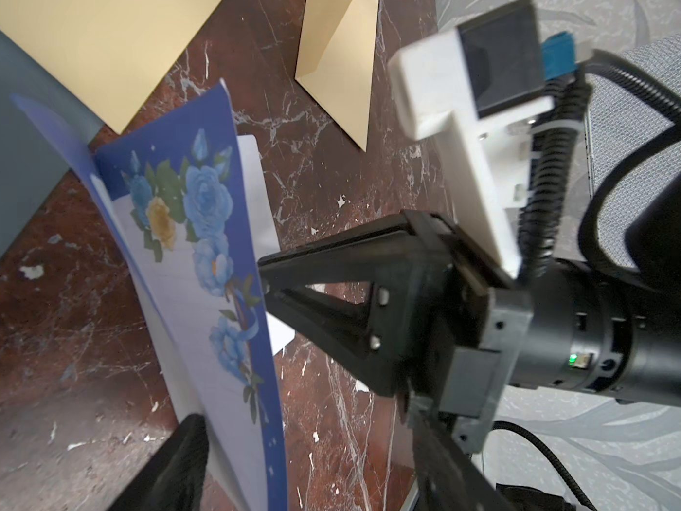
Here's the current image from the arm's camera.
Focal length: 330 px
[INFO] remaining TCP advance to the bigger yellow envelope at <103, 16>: 10.1 cm
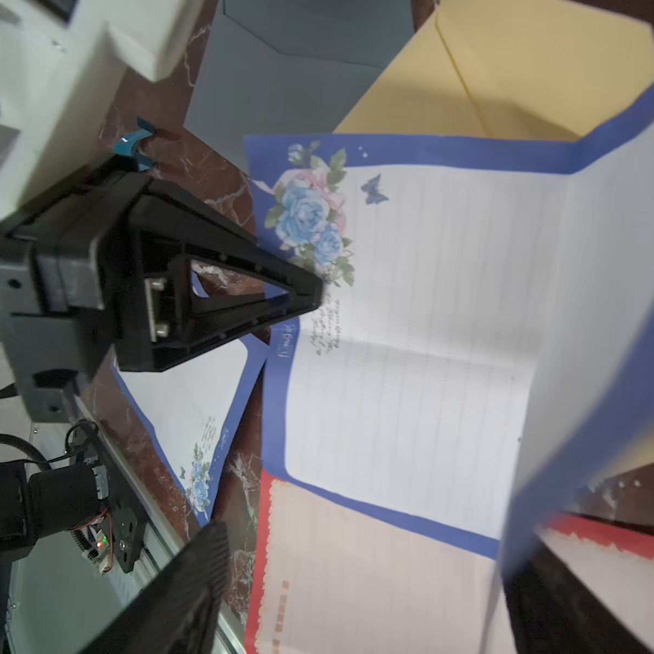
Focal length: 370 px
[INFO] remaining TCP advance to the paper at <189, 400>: 20.1 cm
